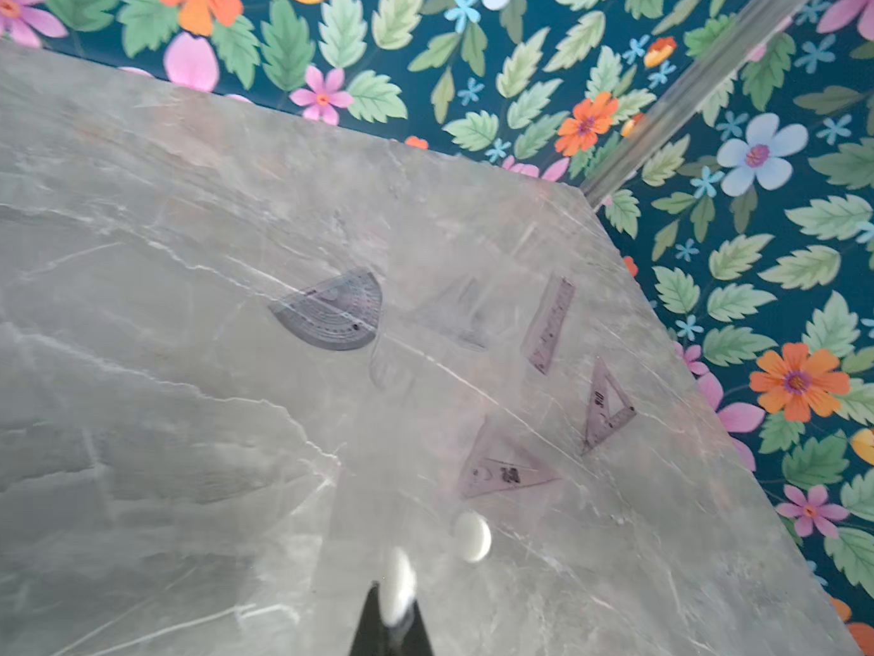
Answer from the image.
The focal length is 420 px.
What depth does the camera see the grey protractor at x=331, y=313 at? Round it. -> 32cm
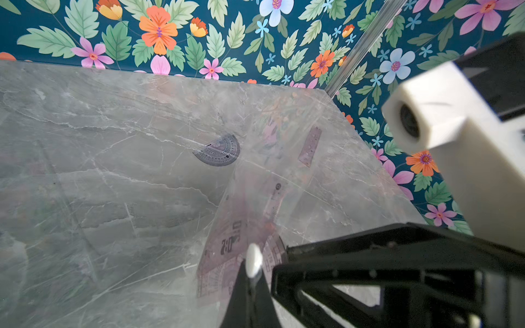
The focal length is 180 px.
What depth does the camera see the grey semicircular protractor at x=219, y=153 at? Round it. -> 36cm
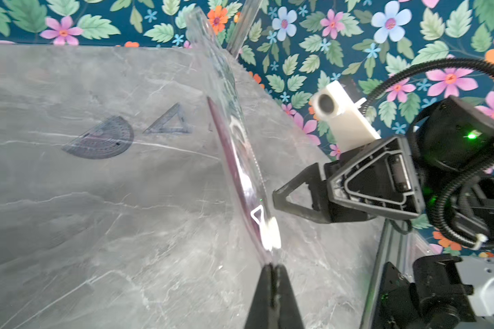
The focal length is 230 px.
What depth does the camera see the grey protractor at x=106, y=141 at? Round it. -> 35cm
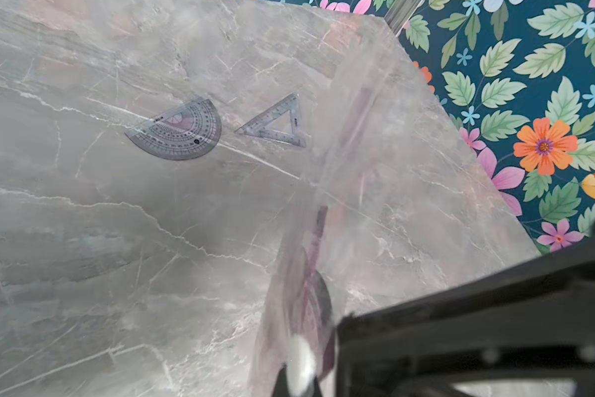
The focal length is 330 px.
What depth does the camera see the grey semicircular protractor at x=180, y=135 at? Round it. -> 33cm
